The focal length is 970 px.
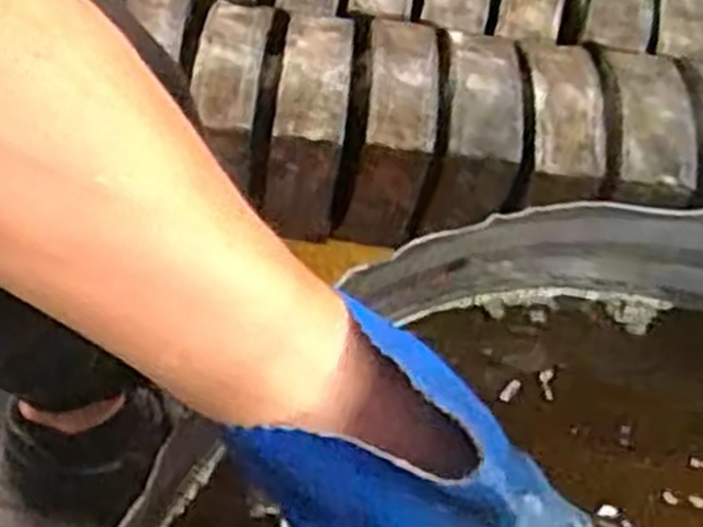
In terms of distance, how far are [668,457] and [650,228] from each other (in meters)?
0.126

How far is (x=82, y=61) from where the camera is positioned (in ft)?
0.972

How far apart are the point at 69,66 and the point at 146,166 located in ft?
0.136

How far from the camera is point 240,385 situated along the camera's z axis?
1.124 feet

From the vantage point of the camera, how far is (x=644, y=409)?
1.905ft

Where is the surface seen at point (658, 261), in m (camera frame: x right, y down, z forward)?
(0.172, -0.002, 0.582)

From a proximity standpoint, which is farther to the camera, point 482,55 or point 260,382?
point 482,55

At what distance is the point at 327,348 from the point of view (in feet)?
1.150

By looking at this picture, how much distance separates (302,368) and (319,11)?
0.683 meters

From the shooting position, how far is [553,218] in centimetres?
53.4

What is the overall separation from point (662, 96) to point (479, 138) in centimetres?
19.0

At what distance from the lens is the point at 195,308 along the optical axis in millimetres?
330

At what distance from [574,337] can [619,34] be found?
1.664 feet

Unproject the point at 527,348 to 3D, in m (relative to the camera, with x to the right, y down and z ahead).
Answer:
(0.100, 0.048, 0.586)

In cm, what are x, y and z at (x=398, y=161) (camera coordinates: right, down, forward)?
(4.2, -9.6, 91.5)

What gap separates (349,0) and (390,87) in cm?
14.3

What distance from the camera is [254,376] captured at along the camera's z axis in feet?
1.123

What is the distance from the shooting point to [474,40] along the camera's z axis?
0.971m

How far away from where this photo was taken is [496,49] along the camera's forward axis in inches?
37.97
